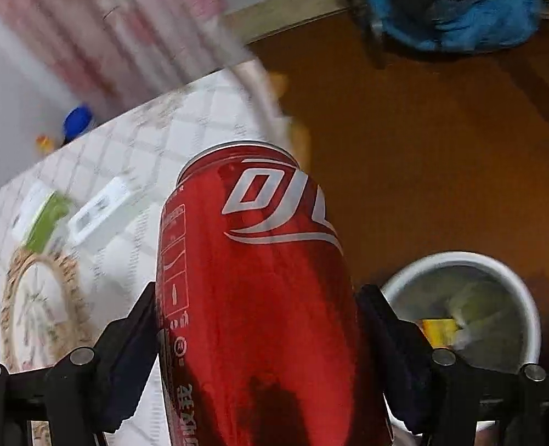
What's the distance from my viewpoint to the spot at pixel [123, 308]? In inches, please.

12.9 in, roughly.

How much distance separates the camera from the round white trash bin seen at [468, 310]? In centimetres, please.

Approximately 50.7 cm.

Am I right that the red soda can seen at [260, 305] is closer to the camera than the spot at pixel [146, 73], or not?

Yes.

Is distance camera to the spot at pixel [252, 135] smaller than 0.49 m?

Yes.

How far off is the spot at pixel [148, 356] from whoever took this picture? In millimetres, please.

Looks like 93 mm.

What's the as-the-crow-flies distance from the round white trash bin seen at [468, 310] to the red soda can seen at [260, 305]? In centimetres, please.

Looks like 56.2 cm.

